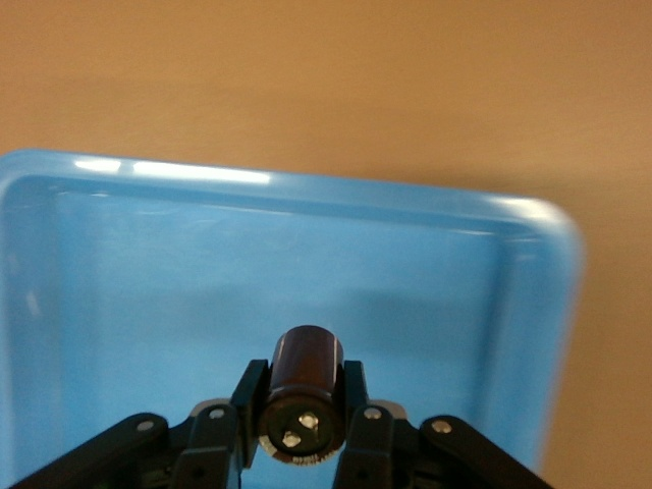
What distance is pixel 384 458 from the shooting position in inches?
3.56

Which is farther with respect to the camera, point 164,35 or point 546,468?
point 546,468

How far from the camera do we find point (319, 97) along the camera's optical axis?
9.03 inches

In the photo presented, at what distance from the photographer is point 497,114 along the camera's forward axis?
0.229 meters

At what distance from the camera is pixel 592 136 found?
230 millimetres

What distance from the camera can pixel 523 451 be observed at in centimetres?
23.7

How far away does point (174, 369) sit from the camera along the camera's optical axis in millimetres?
261

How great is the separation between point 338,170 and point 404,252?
0.211 ft

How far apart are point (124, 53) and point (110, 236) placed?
0.357 feet

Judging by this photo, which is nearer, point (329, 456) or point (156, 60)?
point (329, 456)

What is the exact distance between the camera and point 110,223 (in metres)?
0.244

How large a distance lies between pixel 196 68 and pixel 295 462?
0.211 meters

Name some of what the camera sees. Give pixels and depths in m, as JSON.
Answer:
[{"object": "blue tray", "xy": [205, 306], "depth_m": 0.253}, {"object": "capacitor", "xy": [302, 392], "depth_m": 0.123}]

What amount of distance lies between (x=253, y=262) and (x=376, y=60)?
0.459ft

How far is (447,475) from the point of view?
0.102 meters

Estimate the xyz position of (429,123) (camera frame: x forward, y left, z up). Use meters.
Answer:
(0.231, -0.059, 0.073)

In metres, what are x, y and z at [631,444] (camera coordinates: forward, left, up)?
(0.264, -0.203, -0.132)

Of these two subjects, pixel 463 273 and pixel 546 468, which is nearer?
pixel 463 273
